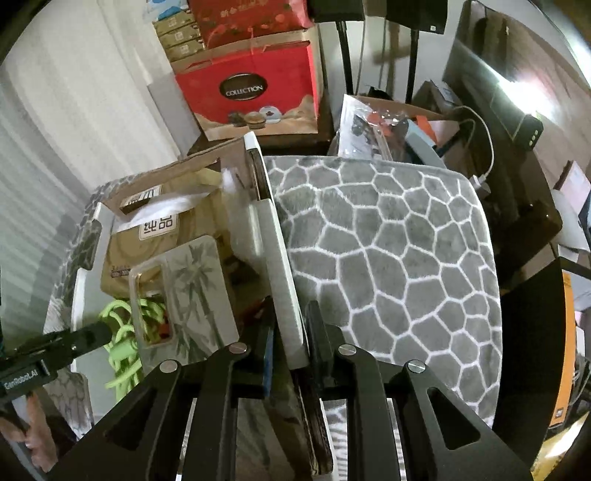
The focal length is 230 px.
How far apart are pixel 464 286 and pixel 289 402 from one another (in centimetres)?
15.7

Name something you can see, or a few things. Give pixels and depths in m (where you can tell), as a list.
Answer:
- grey honeycomb mat (388, 255): 0.167 m
- tan packet (163, 237): 0.144 m
- clear phone case (188, 292)
- red COLLECTION bag (251, 96): 0.443 m

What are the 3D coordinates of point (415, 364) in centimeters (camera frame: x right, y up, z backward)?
(4.3, -4.1, -6.3)

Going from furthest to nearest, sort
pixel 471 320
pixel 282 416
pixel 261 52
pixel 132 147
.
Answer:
pixel 132 147 → pixel 261 52 → pixel 471 320 → pixel 282 416

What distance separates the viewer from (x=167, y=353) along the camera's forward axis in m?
0.11

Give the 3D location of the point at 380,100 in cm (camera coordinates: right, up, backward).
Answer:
(23.7, 38.5, -48.0)

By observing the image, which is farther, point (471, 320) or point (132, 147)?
point (132, 147)

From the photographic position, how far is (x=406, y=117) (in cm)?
46.8

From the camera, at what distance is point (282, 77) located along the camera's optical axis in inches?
15.41

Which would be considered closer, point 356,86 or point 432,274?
point 432,274

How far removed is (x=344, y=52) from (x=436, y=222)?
25.24 inches

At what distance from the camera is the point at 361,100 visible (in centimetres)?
48.8

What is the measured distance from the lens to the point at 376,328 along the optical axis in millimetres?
143

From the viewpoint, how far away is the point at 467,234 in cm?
16.2

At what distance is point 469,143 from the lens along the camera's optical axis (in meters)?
0.41

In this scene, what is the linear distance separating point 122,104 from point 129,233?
0.41 m

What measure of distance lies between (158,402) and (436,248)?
20.3cm

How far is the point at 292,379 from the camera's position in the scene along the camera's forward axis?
0.289 ft
